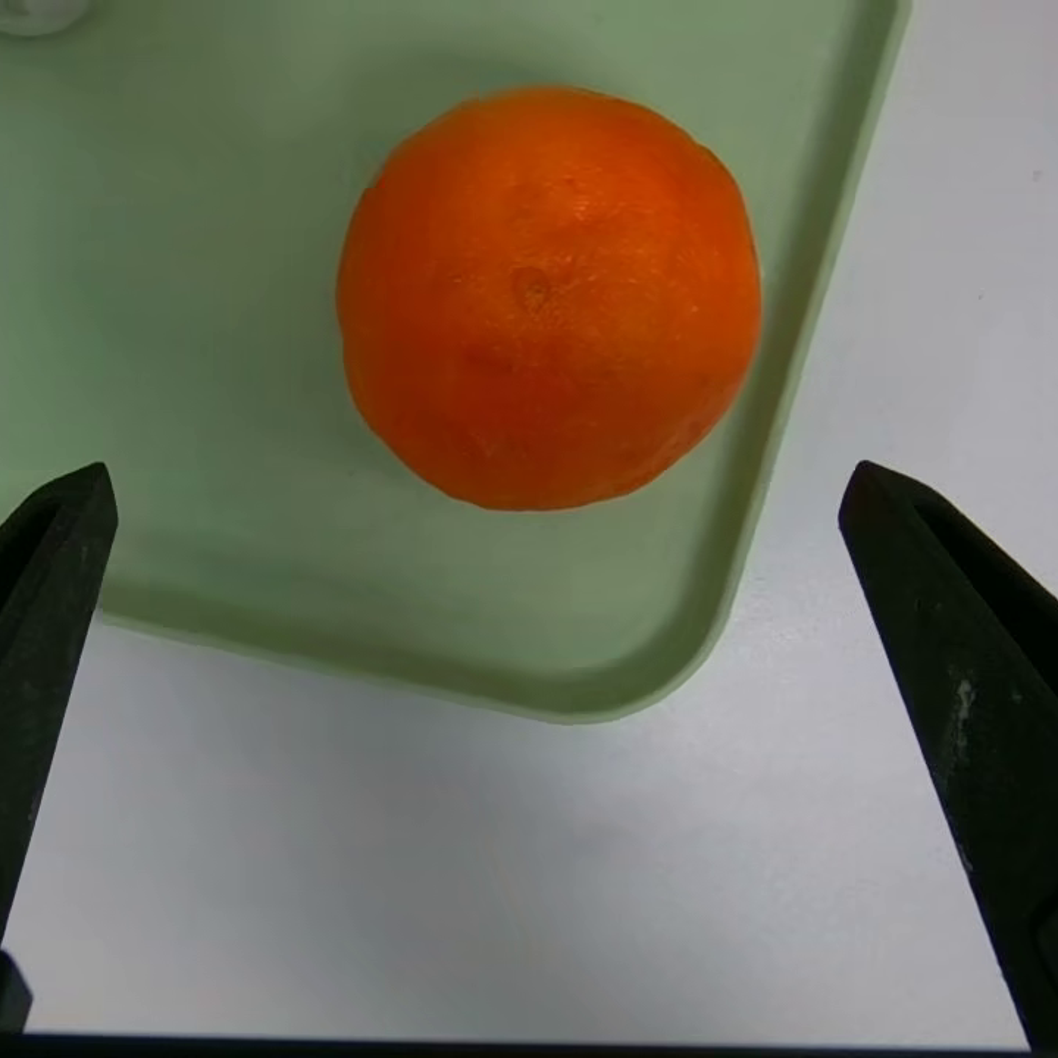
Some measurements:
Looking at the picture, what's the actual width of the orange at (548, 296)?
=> 6.8 cm
